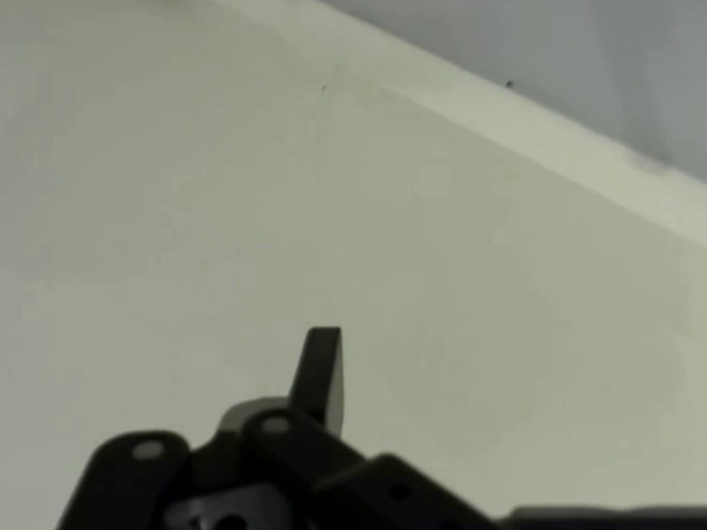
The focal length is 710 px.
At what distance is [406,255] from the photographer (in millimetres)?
379

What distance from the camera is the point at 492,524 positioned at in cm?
8.5

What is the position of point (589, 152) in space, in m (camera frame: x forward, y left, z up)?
(0.370, -0.125, 0.059)

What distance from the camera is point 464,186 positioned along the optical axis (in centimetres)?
37.9

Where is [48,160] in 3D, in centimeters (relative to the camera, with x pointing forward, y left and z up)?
(44.6, 18.5, 6.3)

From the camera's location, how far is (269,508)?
116mm

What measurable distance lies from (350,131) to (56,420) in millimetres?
237

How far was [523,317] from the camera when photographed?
357mm

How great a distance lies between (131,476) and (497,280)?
28.3 cm

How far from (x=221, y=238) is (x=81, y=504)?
317 mm

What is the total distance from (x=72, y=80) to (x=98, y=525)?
415mm

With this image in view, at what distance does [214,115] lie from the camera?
425 millimetres

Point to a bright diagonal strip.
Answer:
[551,136]

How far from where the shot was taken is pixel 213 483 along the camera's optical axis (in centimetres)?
11.3

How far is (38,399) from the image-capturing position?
1.399 ft
